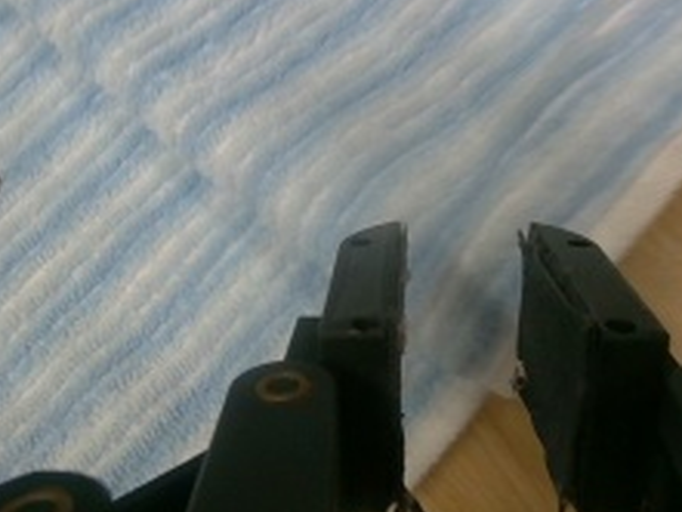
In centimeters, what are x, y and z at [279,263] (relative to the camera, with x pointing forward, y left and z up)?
(15.3, 1.4, -0.2)

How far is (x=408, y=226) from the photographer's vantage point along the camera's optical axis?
0.488ft

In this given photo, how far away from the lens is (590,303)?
77 millimetres

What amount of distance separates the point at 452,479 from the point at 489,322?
3.5 cm

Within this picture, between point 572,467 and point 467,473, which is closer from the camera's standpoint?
point 572,467

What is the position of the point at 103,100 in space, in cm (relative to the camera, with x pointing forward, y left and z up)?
(17.5, 6.0, 4.0)

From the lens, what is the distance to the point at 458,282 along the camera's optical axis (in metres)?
0.137

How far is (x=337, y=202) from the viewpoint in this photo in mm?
154

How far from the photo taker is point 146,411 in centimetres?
14.3

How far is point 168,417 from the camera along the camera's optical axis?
0.465ft

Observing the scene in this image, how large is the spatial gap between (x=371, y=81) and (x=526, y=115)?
0.126 ft

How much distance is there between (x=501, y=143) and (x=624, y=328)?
0.299 feet

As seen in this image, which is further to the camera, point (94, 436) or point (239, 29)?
point (239, 29)

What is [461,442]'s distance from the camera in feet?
0.460

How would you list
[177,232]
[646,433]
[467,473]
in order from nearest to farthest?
1. [646,433]
2. [467,473]
3. [177,232]

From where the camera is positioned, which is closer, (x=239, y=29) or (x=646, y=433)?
(x=646, y=433)

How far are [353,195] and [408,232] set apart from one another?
1.6 cm

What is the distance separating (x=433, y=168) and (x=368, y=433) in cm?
9.1

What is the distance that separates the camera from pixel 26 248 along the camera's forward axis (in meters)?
0.168

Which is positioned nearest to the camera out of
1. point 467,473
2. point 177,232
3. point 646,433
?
point 646,433

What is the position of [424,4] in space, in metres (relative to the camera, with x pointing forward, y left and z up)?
(0.170, -0.021, 0.064)

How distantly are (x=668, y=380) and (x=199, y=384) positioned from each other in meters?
0.100

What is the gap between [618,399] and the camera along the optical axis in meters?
0.072
